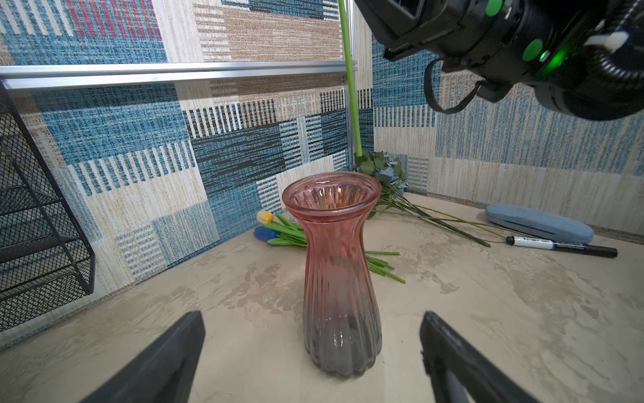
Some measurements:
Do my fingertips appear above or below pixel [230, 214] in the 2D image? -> The fingertips appear below pixel [230, 214] in the 2D image.
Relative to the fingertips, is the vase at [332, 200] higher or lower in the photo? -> In the photo, the vase at [332, 200] appears higher than the fingertips.
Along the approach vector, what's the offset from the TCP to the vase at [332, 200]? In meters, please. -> Close to 0.174 meters.
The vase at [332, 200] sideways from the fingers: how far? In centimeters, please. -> 2.9 centimeters to the right.
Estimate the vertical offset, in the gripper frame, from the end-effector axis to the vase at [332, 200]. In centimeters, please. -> You'd move 3.8 centimeters down.
